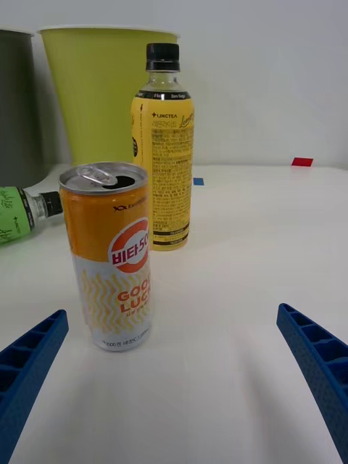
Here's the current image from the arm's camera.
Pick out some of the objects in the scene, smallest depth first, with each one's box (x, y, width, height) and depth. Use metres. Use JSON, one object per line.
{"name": "orange and white can", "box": [59, 162, 92, 189], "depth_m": 0.151}
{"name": "yellow plastic bottle", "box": [131, 44, 63, 207], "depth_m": 0.255}
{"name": "green bottle", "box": [0, 187, 62, 57], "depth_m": 0.325}
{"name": "yellow-green bucket", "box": [39, 25, 139, 139], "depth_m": 0.367}
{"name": "dark gray bucket", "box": [0, 29, 45, 158], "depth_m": 0.471}
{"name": "blue tape", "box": [193, 178, 11, 8], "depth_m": 0.534}
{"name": "red tape", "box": [291, 157, 22, 10], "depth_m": 0.629}

